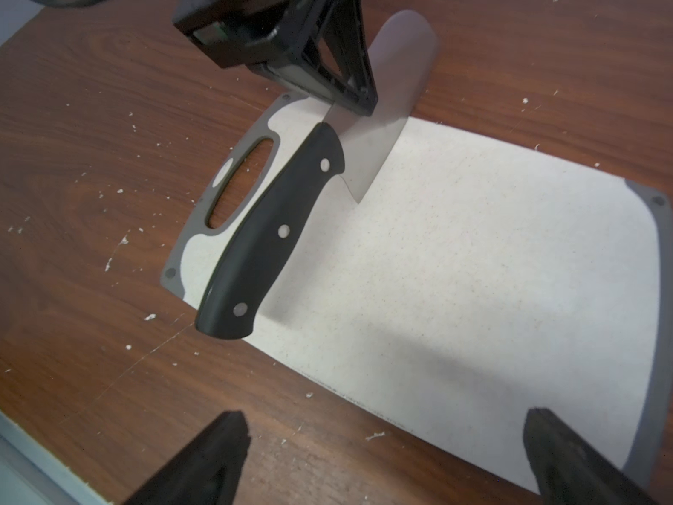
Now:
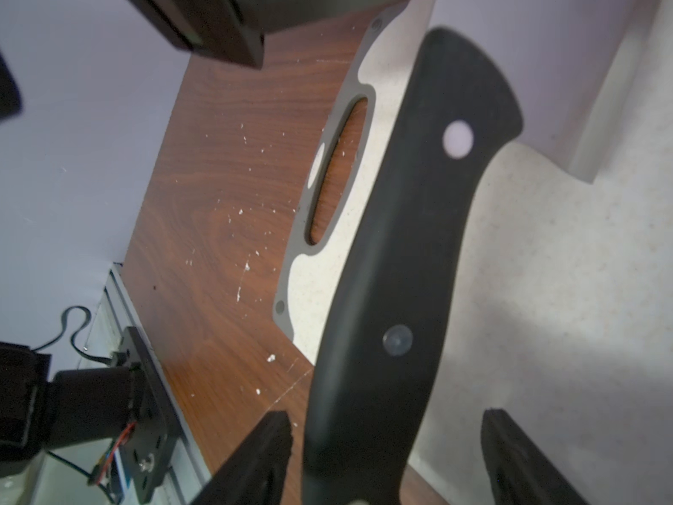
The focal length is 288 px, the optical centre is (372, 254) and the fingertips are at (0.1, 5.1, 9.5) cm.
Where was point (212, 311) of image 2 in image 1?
[59, 281]
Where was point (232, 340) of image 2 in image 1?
[93, 307]
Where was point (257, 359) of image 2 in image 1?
[131, 320]
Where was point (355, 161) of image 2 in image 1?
[260, 176]
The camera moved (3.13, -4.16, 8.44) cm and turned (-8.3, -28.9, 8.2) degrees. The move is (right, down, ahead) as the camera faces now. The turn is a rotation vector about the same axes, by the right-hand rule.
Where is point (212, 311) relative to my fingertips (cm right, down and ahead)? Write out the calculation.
Same point in image 1: (59, 281)
Lens distortion: small
With the camera's turn undone = (59, 281) rotated by (8.3, 28.9, -8.2) degrees = (279, 260)
Disparity in x = 279 - 212 = 67 px
Pixels from centre = 279 - 372 = -93 px
Depth = (focal length · move right - pixels from centre · move ahead) / disparity = (288 · 3.13 - (-93) · 8.44) / 67 = (901.44 - (-784.92)) / 67 = 1686.36 / 67 = 25.2 cm
Right of the camera ≈ -14.0 cm
Down from the camera ≈ 4.8 cm
From the fingertips = (right, down, depth) - fingertips = (-14.0, 4.8, 25.2) - (0.1, 5.1, 9.5) = (-14.1, -0.3, 15.7) cm
Would closing now pinch that exact spot? no
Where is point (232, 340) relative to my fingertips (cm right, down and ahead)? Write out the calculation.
Same point in image 1: (93, 307)
Lens distortion: small
With the camera's turn undone = (93, 307) rotated by (8.3, 28.9, -8.2) degrees = (300, 276)
Disparity in x = 300 - 232 = 68 px
Pixels from centre = 300 - 372 = -72 px
Depth = (focal length · move right - pixels from centre · move ahead) / disparity = (288 · 3.13 - (-72) · 8.44) / 68 = (901.44 - (-607.68)) / 68 = 1509.12 / 68 = 22.2 cm
Right of the camera ≈ -10.8 cm
Down from the camera ≈ 6.2 cm
From the fingertips = (right, down, depth) - fingertips = (-10.8, 6.2, 22.2) - (0.1, 5.1, 9.5) = (-10.9, 1.1, 12.7) cm
Would closing now pinch that exact spot? no
